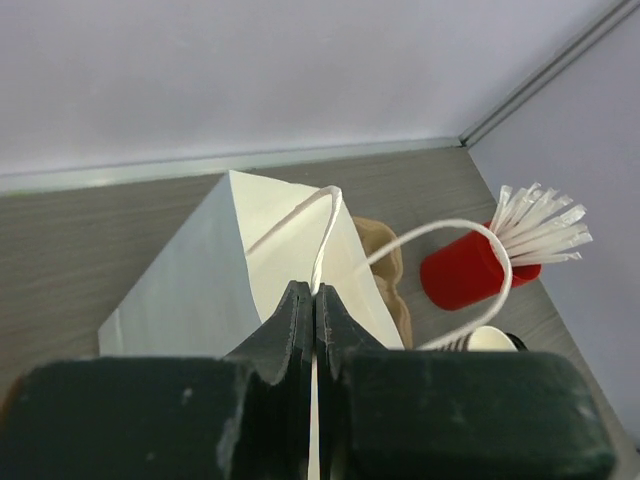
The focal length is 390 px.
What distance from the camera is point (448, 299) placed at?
63.6cm

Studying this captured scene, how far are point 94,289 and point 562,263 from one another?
2.727ft

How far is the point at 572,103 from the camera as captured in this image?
0.735m

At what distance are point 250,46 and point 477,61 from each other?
413 millimetres

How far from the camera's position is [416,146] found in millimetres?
830

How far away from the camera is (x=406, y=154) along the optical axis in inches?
31.30

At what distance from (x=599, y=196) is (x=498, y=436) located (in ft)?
2.846

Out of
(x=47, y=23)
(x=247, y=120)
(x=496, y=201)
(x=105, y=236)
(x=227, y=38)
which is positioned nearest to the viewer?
(x=47, y=23)

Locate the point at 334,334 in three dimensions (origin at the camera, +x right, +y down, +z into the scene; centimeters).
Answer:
(0.3, 2.2, 9.2)

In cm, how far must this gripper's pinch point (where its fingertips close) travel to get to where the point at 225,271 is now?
9.3

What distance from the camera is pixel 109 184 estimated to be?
51.3 cm

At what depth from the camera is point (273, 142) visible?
0.649m

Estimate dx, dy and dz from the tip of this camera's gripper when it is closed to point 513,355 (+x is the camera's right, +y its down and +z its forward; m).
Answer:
(0.021, -0.008, -0.114)

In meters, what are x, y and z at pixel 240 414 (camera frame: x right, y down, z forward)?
(-0.007, 0.015, 0.033)

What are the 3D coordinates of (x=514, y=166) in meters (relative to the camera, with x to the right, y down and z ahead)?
(0.422, -0.165, 0.851)

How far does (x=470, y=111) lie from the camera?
827mm

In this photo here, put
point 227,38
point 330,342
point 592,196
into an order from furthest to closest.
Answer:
point 592,196 > point 227,38 > point 330,342

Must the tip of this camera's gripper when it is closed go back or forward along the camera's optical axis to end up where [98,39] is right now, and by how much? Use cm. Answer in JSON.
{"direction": "forward", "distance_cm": 22.1}

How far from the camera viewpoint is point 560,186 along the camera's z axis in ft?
2.563

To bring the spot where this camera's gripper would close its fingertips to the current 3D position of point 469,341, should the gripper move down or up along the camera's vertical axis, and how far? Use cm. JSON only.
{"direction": "down", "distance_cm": 10.0}

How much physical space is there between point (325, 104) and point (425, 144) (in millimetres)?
325

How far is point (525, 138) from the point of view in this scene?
2.688 feet

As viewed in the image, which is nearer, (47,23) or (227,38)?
(47,23)

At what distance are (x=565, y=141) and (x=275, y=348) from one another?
2.817ft

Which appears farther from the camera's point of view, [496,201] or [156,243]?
[496,201]

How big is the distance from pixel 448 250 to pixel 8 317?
0.579m

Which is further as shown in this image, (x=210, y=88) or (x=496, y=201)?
(x=496, y=201)
